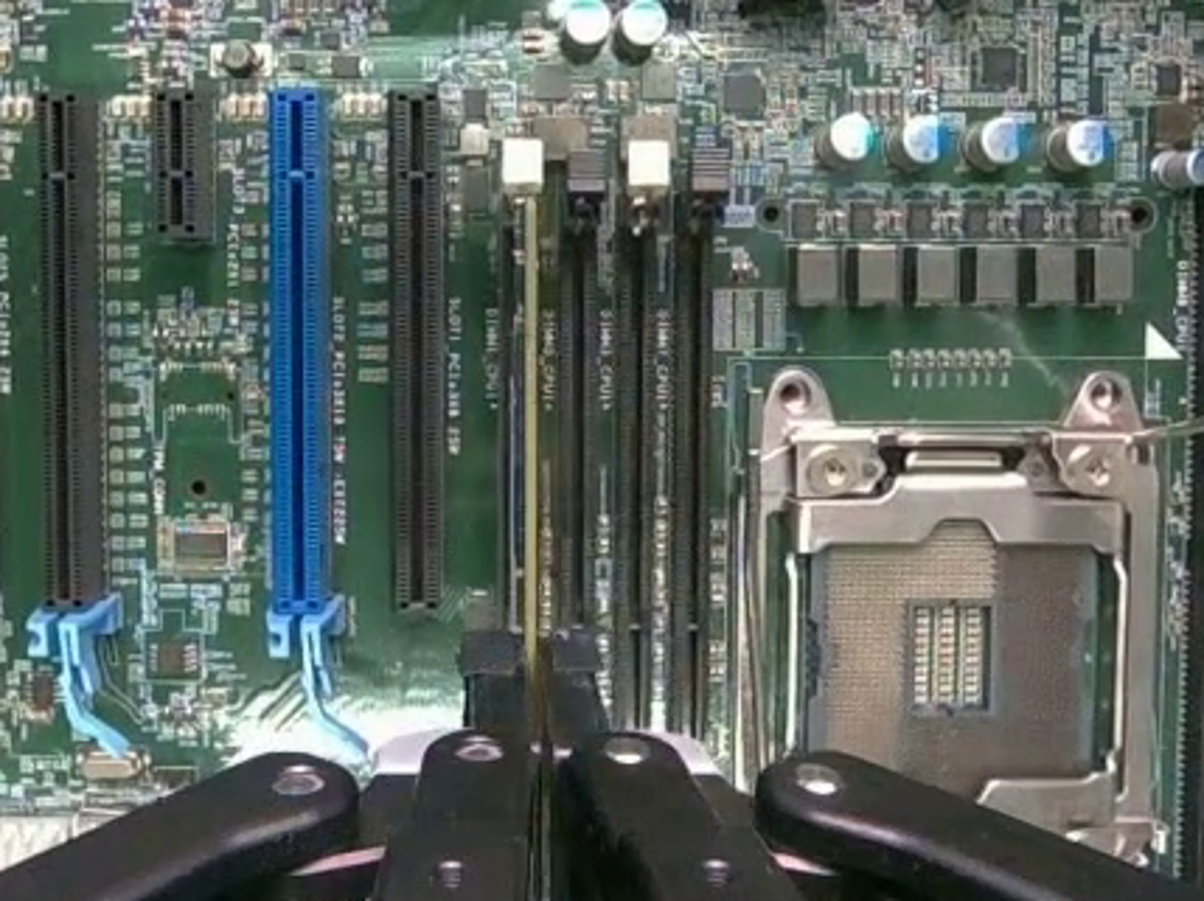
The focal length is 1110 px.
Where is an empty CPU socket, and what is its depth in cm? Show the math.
Pixel: (952, 610)
Edges: (784, 605), (1158, 612)
Span in pixels = √((1158 - 784)² + (612 - 605)²) = 374 px
Real span ≈ 6.9 cm
Depth = focal length · real span / span in pixels = 1110 · 6.9 / 374 = 20.5 cm
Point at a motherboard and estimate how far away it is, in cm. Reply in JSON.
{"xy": [203, 35], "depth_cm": 19.6}
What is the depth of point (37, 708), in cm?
19.9
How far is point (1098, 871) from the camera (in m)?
0.09
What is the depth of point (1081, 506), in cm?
19.2
